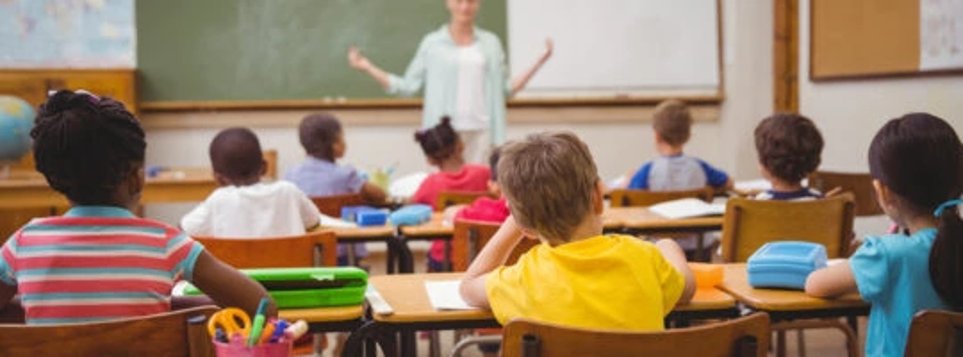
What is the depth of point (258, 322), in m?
1.64
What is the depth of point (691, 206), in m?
4.07
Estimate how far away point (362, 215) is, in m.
3.92
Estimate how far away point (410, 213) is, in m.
3.90
